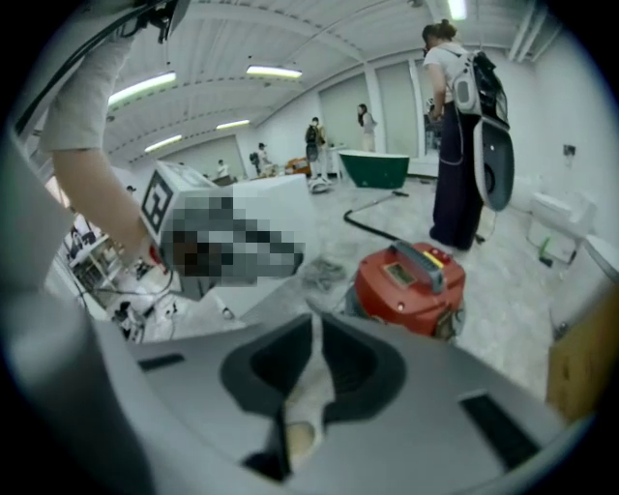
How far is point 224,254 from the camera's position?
116mm

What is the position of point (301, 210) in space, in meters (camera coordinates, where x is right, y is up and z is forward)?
(-0.074, 0.202, 0.858)

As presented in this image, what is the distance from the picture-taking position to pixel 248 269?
127mm

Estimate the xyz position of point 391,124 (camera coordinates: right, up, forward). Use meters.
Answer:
(1.734, 2.671, 2.460)

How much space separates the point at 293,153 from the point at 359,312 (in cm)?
583.0

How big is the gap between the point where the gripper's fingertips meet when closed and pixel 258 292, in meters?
0.778

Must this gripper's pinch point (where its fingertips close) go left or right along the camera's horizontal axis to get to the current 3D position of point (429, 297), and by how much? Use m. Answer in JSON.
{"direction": "right", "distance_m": 0.211}

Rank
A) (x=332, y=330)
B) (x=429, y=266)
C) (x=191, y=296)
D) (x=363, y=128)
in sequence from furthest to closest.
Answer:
(x=363, y=128), (x=429, y=266), (x=191, y=296), (x=332, y=330)

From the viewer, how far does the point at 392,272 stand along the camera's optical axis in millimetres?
271

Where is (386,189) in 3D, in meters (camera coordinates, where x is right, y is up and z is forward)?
(1.230, 0.908, 2.218)

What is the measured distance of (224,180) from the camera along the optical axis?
261.9cm

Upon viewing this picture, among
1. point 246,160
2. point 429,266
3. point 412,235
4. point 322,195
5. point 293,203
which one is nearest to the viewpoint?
point 429,266

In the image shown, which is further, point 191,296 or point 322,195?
point 322,195

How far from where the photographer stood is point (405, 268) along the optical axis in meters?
0.274

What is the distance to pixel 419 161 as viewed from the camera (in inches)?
99.43

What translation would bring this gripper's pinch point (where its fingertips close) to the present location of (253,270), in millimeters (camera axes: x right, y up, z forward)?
(-49, 28, 22)

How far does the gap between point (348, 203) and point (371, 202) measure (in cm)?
31.2

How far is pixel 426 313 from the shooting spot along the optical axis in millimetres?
195

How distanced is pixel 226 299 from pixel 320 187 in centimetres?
237.8

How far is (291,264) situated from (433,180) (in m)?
3.841

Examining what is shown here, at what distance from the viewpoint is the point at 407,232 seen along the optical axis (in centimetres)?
111.2

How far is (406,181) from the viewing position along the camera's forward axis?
101.72 inches

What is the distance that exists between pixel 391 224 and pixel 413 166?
2.609 meters

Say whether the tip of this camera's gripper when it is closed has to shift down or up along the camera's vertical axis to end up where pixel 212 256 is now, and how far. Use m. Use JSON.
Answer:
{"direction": "up", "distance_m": 0.041}

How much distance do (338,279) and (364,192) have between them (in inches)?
73.71

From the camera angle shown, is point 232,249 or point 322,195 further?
point 322,195
